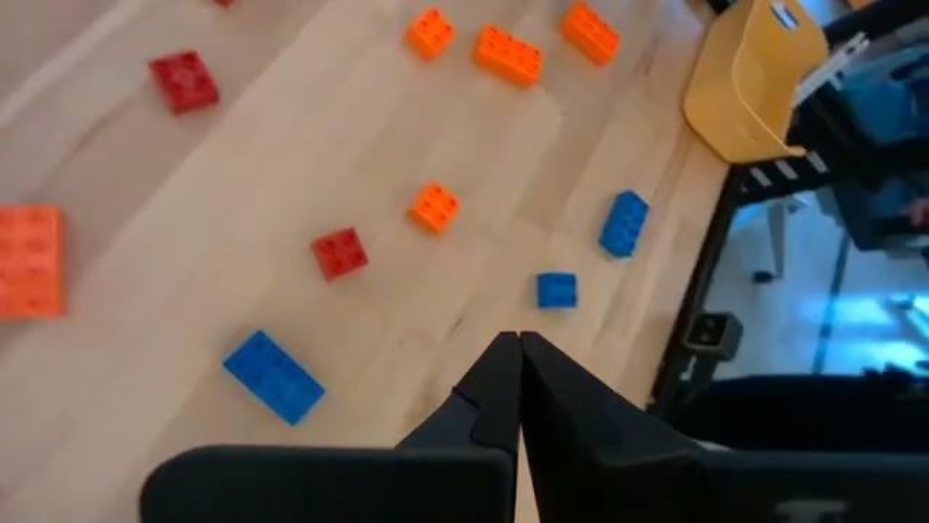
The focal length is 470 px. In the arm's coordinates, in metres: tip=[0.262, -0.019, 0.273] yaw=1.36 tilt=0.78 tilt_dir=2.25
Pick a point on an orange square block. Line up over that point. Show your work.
Orange square block: pixel (31, 223)
Going straight down, the gripper lands at: (291, 367)
Gap right in the image ≈ -0.148 m
Gap up in the image ≈ 0.080 m
Image right, in the arm's axes = (cos(yaw), sin(yaw)) = (cos(1.36), sin(1.36)) = (0.209, 0.978)
Image up, in the arm's axes = (-sin(yaw), cos(yaw)) = (-0.978, 0.209)
Move = gap right * image right + gap up * image up = -0.148 * (0.209, 0.978) + 0.080 * (-0.978, 0.209) = (-0.109, -0.128) m
New position = tip + move = (0.262, -0.019) + (-0.109, -0.128) = (0.153, -0.147) m
Length of the move = sqrt((-0.109)^2 + (-0.128)^2) = 0.168 m
Already lined up (within 0.02 m)? 0.168 >= 0.02, so no
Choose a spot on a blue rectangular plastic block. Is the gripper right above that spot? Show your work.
Blue rectangular plastic block: pixel (259, 363)
Going straight down, the gripper lands at: (291, 367)
Gap right in the image ≈ -0.020 m
Gap up in the image ≈ 0.003 m
Image right, in the arm's axes = (cos(yaw), sin(yaw)) = (cos(1.36), sin(1.36)) = (0.209, 0.978)
Image up, in the arm's axes = (-sin(yaw), cos(yaw)) = (-0.978, 0.209)
Move = gap right * image right + gap up * image up = -0.020 * (0.209, 0.978) + 0.003 * (-0.978, 0.209) = (-0.007, -0.019) m
New position = tip + move = (0.262, -0.019) + (-0.007, -0.019) = (0.255, -0.038) m
Length of the move = sqrt((-0.007)^2 + (-0.019)^2) = 0.02025 m
Lined up (within 0.02 m)? 0.02025 >= 0.02, so no
